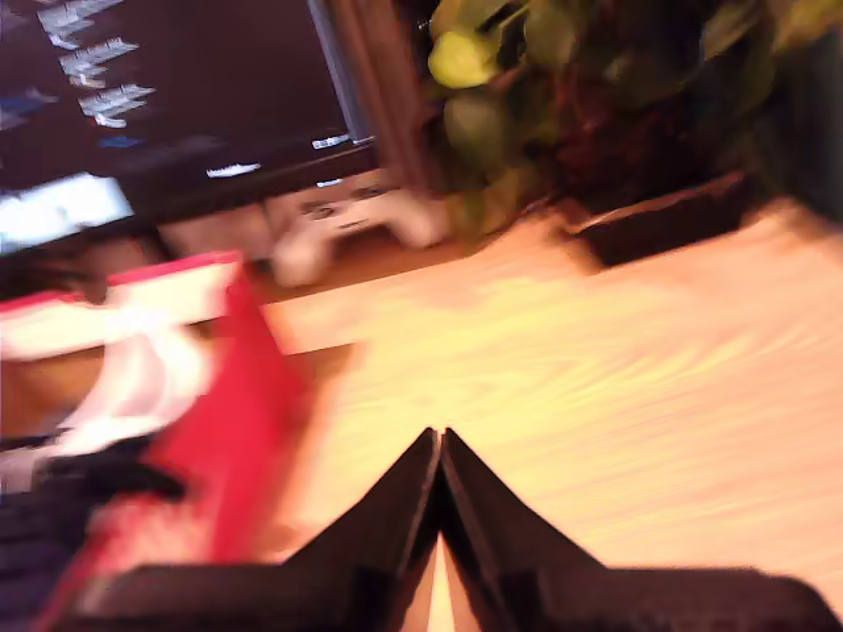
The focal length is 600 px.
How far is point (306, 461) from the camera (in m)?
0.362
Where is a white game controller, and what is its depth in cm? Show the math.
Location: (303, 250)
Endpoints: (272, 255), (424, 207)
Span in pixels = √((424 − 272)² + (255 − 207)²) = 159 px
Real span ≈ 15.3 cm
Depth = focal length × real span ÷ span in pixels = 600 × 15.3 ÷ 159 = 57.7 cm
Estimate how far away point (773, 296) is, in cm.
36.0
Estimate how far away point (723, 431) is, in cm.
28.8
